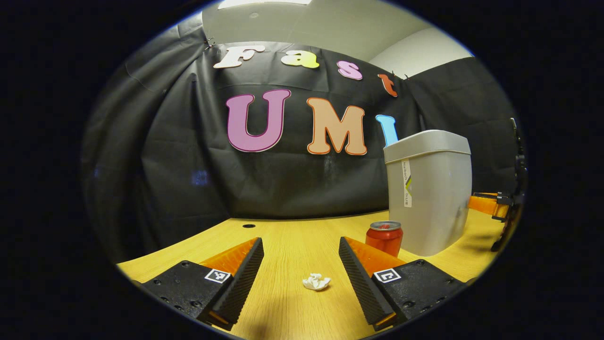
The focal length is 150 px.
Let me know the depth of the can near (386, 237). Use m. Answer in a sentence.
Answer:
The z-distance from the camera to the can near (386, 237) is 0.182 m.
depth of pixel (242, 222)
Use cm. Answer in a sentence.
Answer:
Along the camera's viewing axis, pixel (242, 222) is 58.3 cm out.
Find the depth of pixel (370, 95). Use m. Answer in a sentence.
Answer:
Pixel (370, 95) appears at a camera distance of 0.661 m.
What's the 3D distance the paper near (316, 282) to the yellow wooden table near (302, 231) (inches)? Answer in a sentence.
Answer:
Measured point to point, the paper near (316, 282) and the yellow wooden table near (302, 231) are 11.9 in apart.
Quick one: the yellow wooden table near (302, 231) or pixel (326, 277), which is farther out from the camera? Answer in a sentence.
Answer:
Measured from the camera, the farther of pixel (326, 277) and the yellow wooden table near (302, 231) is the yellow wooden table near (302, 231).
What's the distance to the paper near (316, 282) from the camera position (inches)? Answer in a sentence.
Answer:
The paper near (316, 282) has a depth from the camera of 6.9 in.
